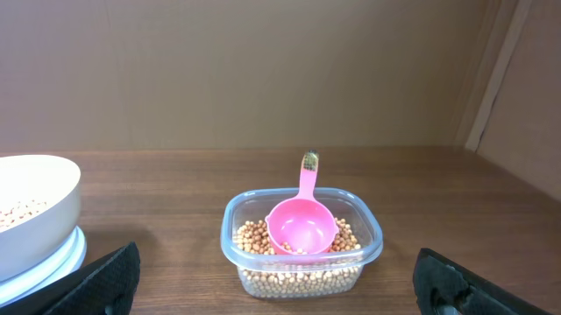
**Question:** The white bowl @ column 39, row 178: left or right of the hand? Tell me briefly.
**Answer:** Hmm, left.

**Question:** how far do the fingers have to go forward to get to the pink scoop @ column 301, row 220
Tell me briefly.
**Answer:** 20.1 cm from the fingertips.

**Question:** The white bowl @ column 39, row 178: still ahead of the fingertips after they advance 50 cm in the direction they face?
**Answer:** No.

**Question:** right shift needed to reach the pink scoop @ column 301, row 220?
**Answer:** Yes.

